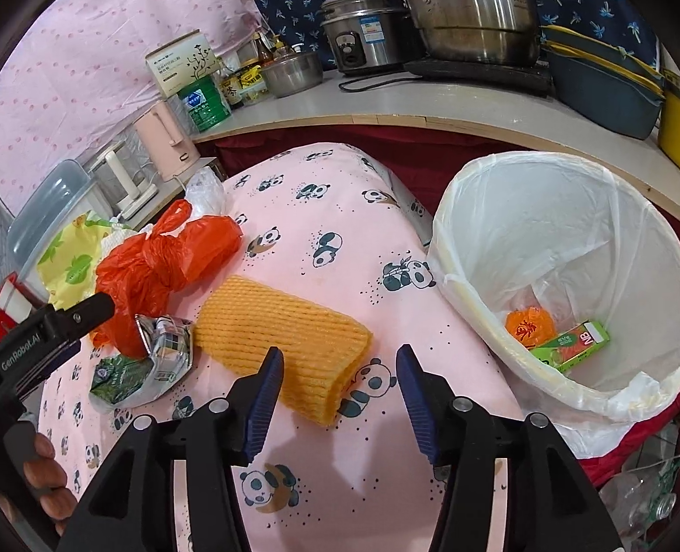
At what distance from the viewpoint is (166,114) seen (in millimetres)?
537

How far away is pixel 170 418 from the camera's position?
0.492 feet

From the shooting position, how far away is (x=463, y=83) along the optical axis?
368 mm

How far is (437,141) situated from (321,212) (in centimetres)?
20.0

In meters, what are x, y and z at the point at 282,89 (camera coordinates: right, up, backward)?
(-0.164, 0.541, -0.635)

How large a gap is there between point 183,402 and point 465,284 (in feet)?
0.665

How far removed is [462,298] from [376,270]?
0.205ft

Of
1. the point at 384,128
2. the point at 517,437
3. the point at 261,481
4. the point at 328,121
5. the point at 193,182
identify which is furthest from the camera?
the point at 328,121

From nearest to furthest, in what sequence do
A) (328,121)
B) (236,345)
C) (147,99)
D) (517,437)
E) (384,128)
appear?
(517,437) < (236,345) < (384,128) < (328,121) < (147,99)

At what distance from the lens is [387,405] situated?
121 millimetres

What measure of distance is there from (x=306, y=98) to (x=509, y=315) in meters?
0.618

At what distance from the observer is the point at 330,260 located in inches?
7.84

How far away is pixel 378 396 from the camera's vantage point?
0.413 feet

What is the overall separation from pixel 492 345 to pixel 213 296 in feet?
0.626

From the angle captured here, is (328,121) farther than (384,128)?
Yes

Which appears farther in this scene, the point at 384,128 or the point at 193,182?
the point at 384,128

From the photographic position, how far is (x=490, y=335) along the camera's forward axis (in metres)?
0.116

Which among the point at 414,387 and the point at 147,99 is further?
the point at 147,99

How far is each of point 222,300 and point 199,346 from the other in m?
0.039

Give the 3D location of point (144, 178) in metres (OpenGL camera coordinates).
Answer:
(-0.613, 0.316, -0.652)

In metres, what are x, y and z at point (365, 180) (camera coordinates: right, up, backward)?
(0.025, 0.093, -0.253)

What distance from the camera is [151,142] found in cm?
59.5

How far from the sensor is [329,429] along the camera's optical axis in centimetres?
12.2
